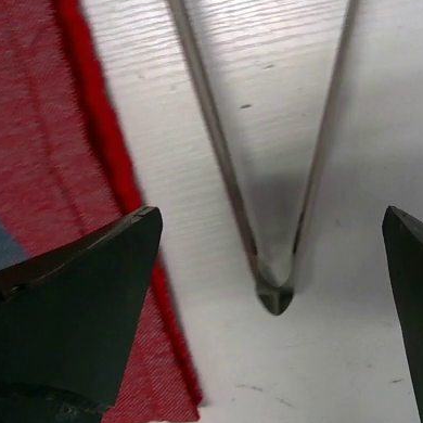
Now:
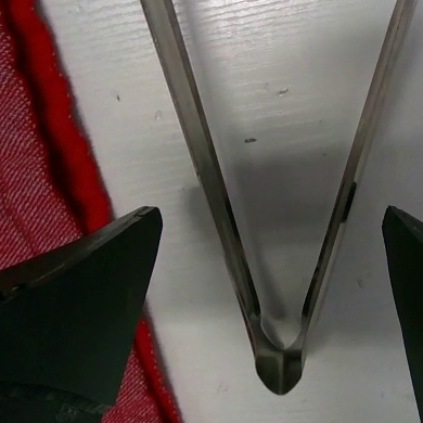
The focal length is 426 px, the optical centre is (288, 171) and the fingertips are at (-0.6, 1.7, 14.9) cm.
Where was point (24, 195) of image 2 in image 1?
[67, 155]
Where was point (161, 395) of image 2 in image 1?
[174, 334]
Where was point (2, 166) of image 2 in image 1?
[50, 132]
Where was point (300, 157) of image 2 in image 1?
[284, 118]
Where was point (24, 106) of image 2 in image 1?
[68, 83]
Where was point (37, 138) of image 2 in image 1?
[78, 108]
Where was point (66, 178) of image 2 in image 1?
[100, 141]
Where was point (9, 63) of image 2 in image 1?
[58, 49]
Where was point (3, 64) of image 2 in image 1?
[53, 50]
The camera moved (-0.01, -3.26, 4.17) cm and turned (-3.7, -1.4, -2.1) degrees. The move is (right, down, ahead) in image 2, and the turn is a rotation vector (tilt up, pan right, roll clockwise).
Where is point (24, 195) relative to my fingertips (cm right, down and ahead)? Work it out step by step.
In image 1: (67, 155)
Lens distortion: small
Corrected for the turn = (67, 155) rotated by (3.7, 1.4, 2.1) degrees = (80, 120)
Shift in y = 120 - 195 = -75 px
Pixels from centre = 120 - 171 = -51 px
Depth = (focal length × move down - pixels from centre × move ahead) / shift = (426 × (-3.26) - (-51) × 4.17) / (-75) = (-1388.76 - (-212.67)) / (-75) = -1176.09 / (-75) = 15.7 cm
Right of the camera ≈ -9.9 cm
Down from the camera ≈ 0.9 cm
Offset = (right, down, depth) - fingertips = (-9.9, 0.9, 15.7) - (-0.6, 1.7, 14.9) = (-9.3, -0.8, 0.8) cm
Between the fingers? no
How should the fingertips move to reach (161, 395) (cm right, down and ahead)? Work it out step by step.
In image 1: (174, 334)
Lens distortion: small
Corrected for the turn = (174, 334) rotated by (3.7, 1.4, 2.1) degrees = (182, 298)
Shift in y = 298 - 395 = -97 px
Pixels from centre = 298 - 171 = 127 px
Depth = (focal length × move down - pixels from centre × move ahead) / shift = (426 × (-3.26) - 127 × 4.17) / (-97) = (-1388.76 - 529.59) / (-97) = -1918.35 / (-97) = 19.8 cm
Right of the camera = (x - centre x) × depth / focal length = (161 - 288) × 19.8 / 426 = -5.9 cm
Down from the camera = (y - centre y) × depth / focal length = (395 - 171) × 19.8 / 426 = 10.4 cm
Offset = (right, down, depth) - fingertips = (-5.9, 10.4, 19.8) - (-0.6, 1.7, 14.9) = (-5.3, 8.7, 4.9) cm
Between the fingers? no
